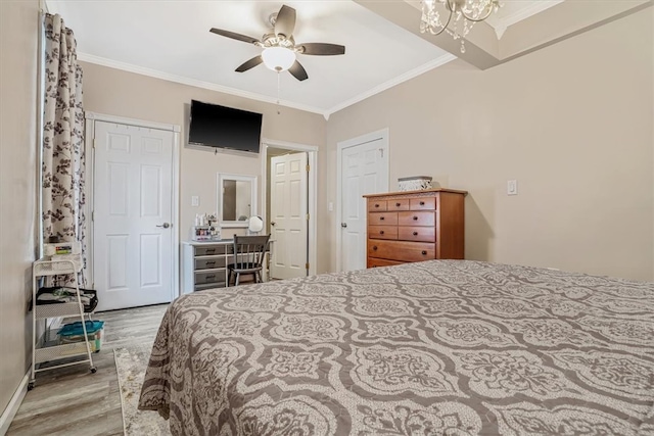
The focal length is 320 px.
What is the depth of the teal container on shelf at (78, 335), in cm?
228.3
